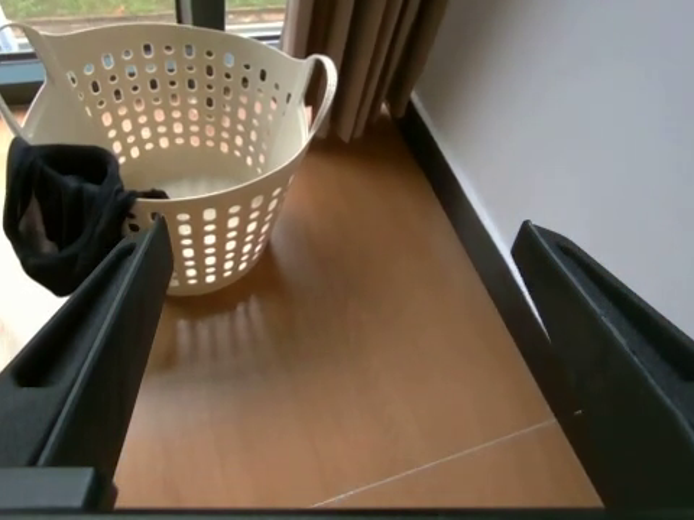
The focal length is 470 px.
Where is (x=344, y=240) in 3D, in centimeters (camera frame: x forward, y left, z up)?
(96.8, 0.6, 4.0)

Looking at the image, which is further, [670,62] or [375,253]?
[375,253]

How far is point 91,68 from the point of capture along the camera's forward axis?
721 millimetres

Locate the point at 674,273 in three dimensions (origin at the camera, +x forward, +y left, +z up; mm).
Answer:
(624, -415, -18)

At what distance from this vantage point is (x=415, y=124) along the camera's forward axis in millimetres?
1125

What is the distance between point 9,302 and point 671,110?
1.022 m

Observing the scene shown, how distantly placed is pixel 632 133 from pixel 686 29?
0.419 ft

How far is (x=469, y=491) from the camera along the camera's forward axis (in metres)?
0.648

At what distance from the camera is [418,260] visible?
0.957 metres

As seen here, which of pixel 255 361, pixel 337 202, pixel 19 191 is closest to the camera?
pixel 19 191

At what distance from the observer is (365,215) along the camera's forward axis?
103.5cm

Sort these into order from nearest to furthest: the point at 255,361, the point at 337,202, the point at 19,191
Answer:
the point at 19,191, the point at 255,361, the point at 337,202

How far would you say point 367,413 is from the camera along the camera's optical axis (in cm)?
71.1

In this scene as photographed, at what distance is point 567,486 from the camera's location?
671mm

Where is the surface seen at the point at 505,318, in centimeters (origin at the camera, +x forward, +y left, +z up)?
(88.4, -28.9, -10.8)

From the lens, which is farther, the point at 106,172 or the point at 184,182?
the point at 184,182

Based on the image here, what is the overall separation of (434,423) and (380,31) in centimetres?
73.3

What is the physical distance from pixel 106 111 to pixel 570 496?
3.085 ft

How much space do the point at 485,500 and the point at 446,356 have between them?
228 millimetres

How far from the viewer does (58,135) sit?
0.653 m

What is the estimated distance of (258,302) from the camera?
0.835 metres

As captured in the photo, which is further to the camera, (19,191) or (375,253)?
(375,253)

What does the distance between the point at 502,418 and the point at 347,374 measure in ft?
0.801
